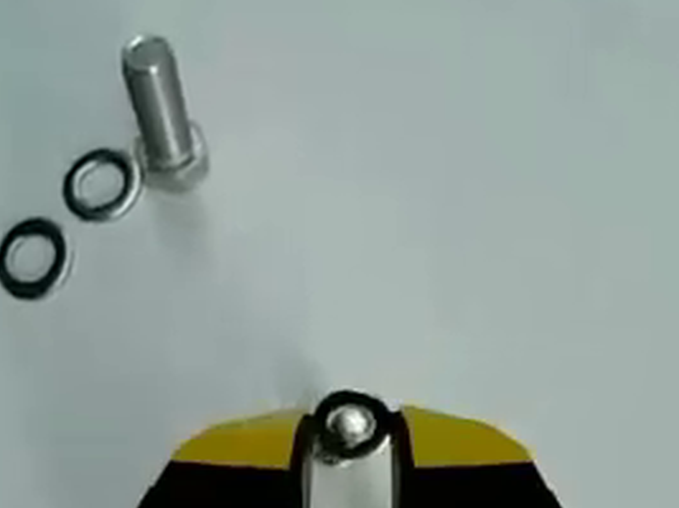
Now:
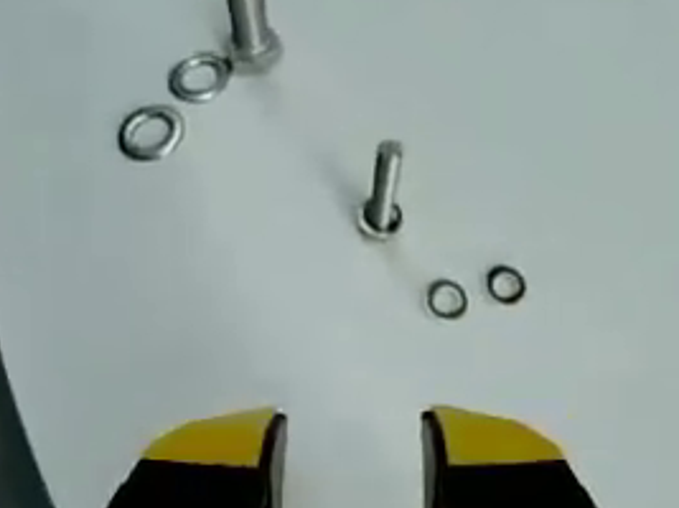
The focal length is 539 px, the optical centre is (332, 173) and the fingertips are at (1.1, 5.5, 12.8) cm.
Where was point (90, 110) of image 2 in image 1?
out of view
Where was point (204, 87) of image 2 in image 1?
[105, 202]
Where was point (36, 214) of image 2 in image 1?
out of view
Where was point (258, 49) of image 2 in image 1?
[175, 160]
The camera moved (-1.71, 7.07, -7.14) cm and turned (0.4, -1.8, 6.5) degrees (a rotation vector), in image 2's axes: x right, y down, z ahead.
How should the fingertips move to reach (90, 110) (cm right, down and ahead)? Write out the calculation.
Same point in image 1: out of view, so can't triangulate
Depth ≈ 28.1 cm
Right of the camera ≈ -13.7 cm
Down from the camera ≈ -3.6 cm
Offset = (right, down, depth) - fingertips = (-13.7, -3.6, 28.1) - (1.1, 5.5, 12.8) = (-14.8, -9.1, 15.3) cm
If I closed now, would that point be between the fingertips? no
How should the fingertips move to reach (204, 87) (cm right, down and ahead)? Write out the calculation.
Same point in image 1: (105, 202)
Lens distortion: large, but it has little effect on this depth
Without the rotation = (105, 202) rotated by (-0.4, 1.8, -6.5) degrees = (129, 230)
Disparity in y = 230 - 87 = 143 px
Pixels from centre = 230 - 173 = 57 px
Depth = (focal length * move down - pixels from centre * move ahead) / disparity = (539 * 7.07 - 57 * (-7.14)) / 143 = (3810.73 - (-406.98)) / 143 = 4217.71 / 143 = 29.5 cm
Right of the camera ≈ -7.2 cm
Down from the camera ≈ -4.9 cm
Offset = (right, down, depth) - fingertips = (-7.2, -4.9, 29.5) - (1.1, 5.5, 12.8) = (-8.3, -10.4, 16.7) cm
If I closed now, would that point be between the fingertips? no
